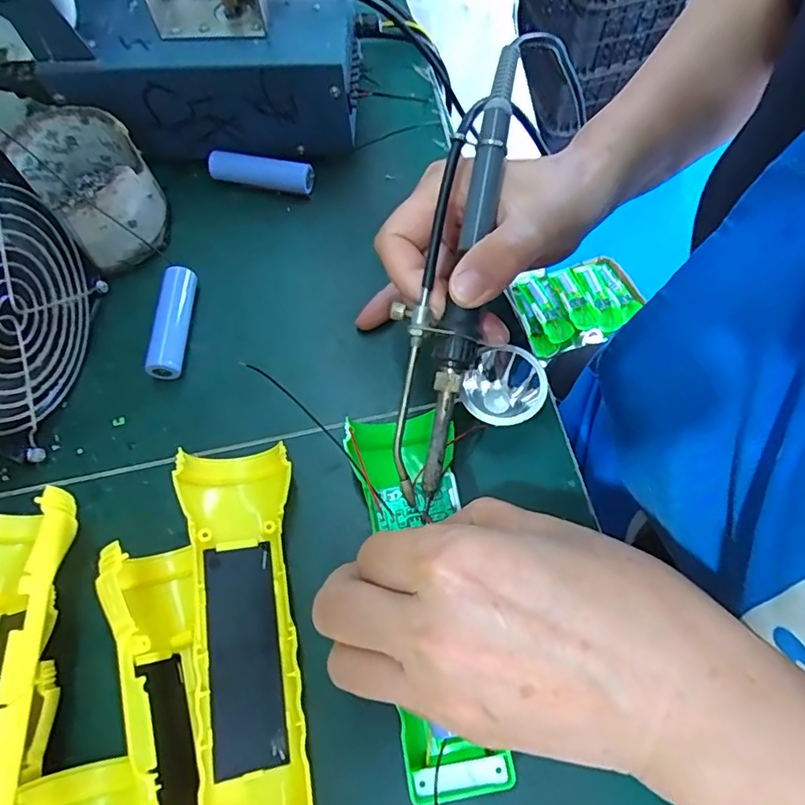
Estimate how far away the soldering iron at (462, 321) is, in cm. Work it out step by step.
Opposite edges: (504, 47), (426, 510)
True size across the view ≈ 21.3 cm
Size in the image = √((504 − 426)² + (510 − 47)²) = 470 px
Focal length ≈ 550 px
Depth = focal length × true size / size in the image = 550 × 21.3 / 470 = 24.9 cm
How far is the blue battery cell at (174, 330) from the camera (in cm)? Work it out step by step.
Opposite edges: (183, 266), (161, 380)
True size across the view ≈ 6.6 cm
Size in the image = √((183 − 161)² + (380 − 266)²) = 116 px
Depth = focal length × true size / size in the image = 550 × 6.6 / 116 = 31.3 cm
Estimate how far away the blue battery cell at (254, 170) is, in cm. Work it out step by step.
Opposite edges: (207, 165), (314, 181)
True size across the view ≈ 7.0 cm
Size in the image = √((314 − 207)² + (181 − 165)²) = 108 px
Depth = focal length × true size / size in the image = 550 × 7.0 / 108 = 35.6 cm
